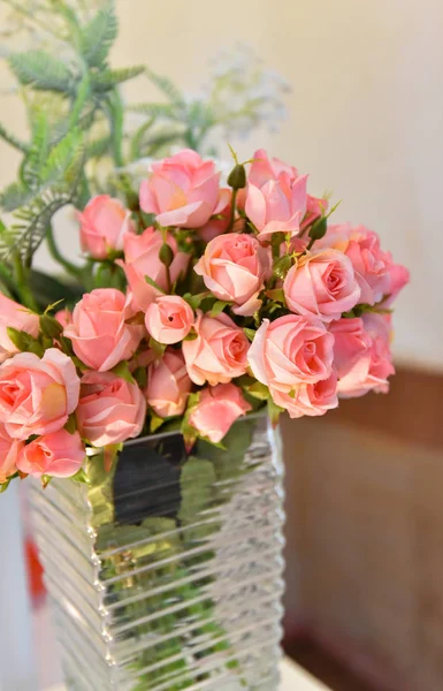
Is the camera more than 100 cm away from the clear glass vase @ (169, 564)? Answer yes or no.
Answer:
no
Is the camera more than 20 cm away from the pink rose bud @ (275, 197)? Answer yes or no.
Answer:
yes
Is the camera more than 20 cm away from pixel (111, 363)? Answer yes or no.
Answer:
yes
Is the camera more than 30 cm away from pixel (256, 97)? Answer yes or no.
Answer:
yes
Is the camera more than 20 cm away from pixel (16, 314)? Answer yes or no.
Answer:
yes
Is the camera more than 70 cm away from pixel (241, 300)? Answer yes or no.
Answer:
no
